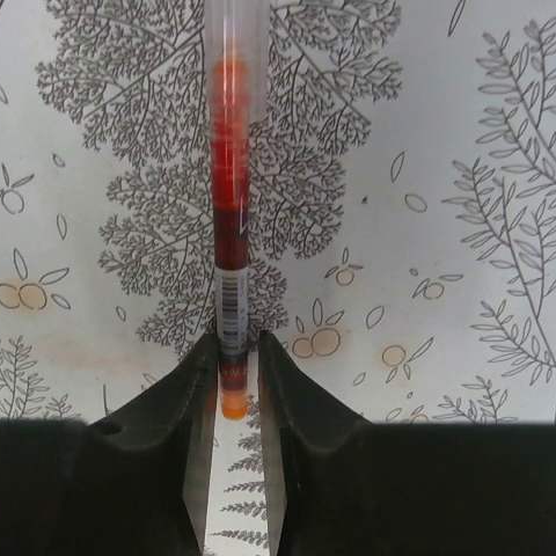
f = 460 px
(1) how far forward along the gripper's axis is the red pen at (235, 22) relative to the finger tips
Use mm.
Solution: About 35 mm.
